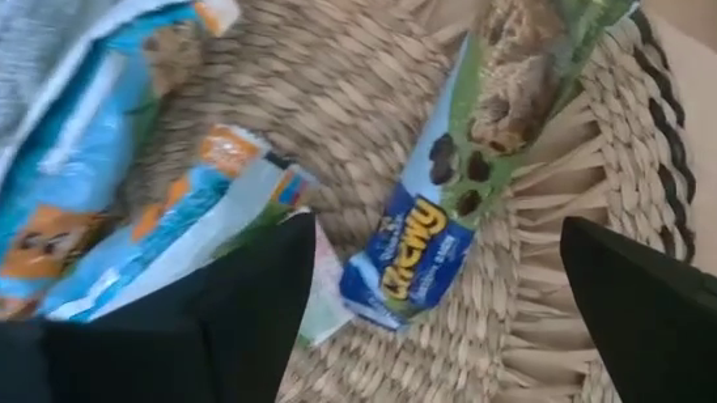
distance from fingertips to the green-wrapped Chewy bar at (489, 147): 0.031 m
